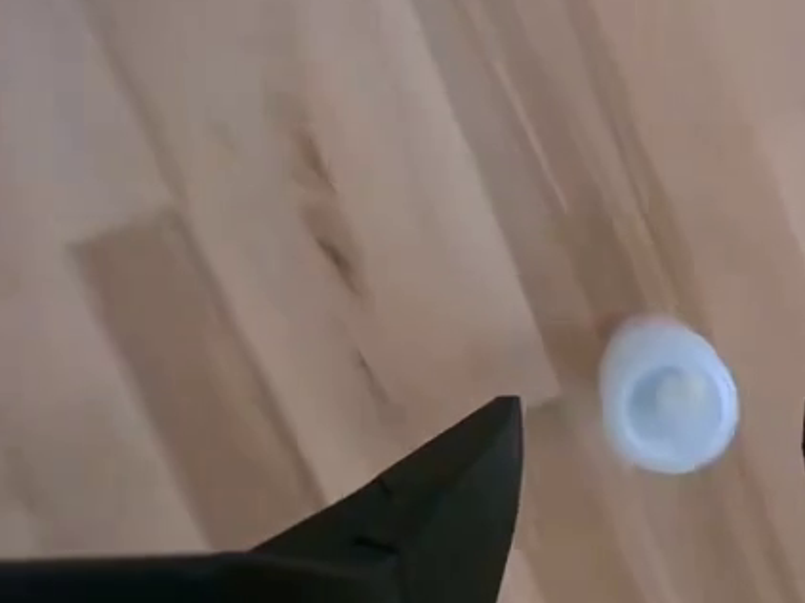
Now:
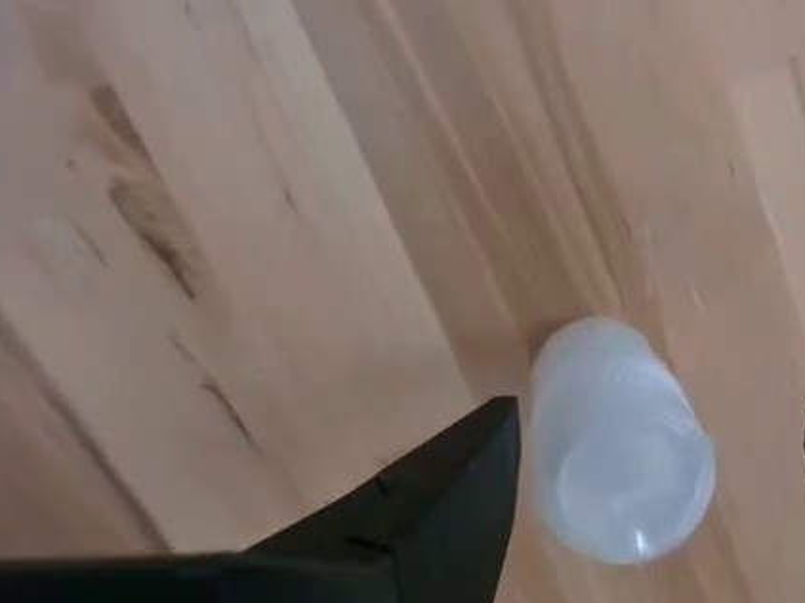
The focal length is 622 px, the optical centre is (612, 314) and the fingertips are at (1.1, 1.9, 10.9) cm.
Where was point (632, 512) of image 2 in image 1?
[674, 438]
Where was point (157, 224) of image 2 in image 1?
[334, 239]
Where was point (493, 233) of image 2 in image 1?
[576, 244]
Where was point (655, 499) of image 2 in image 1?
[693, 433]
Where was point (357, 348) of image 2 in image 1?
[469, 333]
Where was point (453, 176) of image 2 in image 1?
[548, 202]
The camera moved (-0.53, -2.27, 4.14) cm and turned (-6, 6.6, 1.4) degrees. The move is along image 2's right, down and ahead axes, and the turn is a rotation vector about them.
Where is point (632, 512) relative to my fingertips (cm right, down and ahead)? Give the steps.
Match in image 1: (674, 438)
Lens distortion: small
Without the rotation = (674, 438) rotated by (6, -6.6, -1.4) degrees = (604, 370)
Parallax in y = 370 − 512 = -142 px
Pixels from centre = 370 − 314 = 56 px
Depth = (focal length × move down − pixels from centre × move ahead) / parallax = (622 × (-2.27) − 56 × 4.14) / (-142) = (-1411.94 − 231.84) / (-142) = -1643.78 / (-142) = 11.6 cm
Right of the camera = (x − centre x) × depth / focal length = (632 − 612) × 11.6 / 622 = 0.4 cm
Down from the camera = (y − centre y) × depth / focal length = (512 − 314) × 11.6 / 622 = 3.7 cm
From the fingertips = (right, down, depth) − fingertips = (0.4, 3.7, 11.6) − (1.1, 1.9, 10.9) = (-0.7, 1.8, 0.7) cm
Between the fingers? no
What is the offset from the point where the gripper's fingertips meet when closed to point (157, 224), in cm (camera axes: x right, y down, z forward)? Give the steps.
Match in image 1: (334, 239)
Lens distortion: small
Without the rotation = (334, 239) rotated by (6, -6.6, -1.4) degrees = (234, 173)
Parallax in x = 234 − 157 = 77 px
Pixels from centre = 234 − 612 = -378 px
Depth = (focal length × move right − pixels from centre × move ahead) / parallax = (622 × (-0.53) − (-378) × 4.14) / 77 = (-329.66 − (-1564.92)) / 77 = 1235.26 / 77 = 16.0 cm
Right of the camera ≈ -11.9 cm
Down from the camera ≈ -2.4 cm
From the fingertips = (right, down, depth) − fingertips = (-11.9, -2.4, 16.0) − (1.1, 1.9, 10.9) = (-13.0, -4.3, 5.1) cm
Between the fingers? no
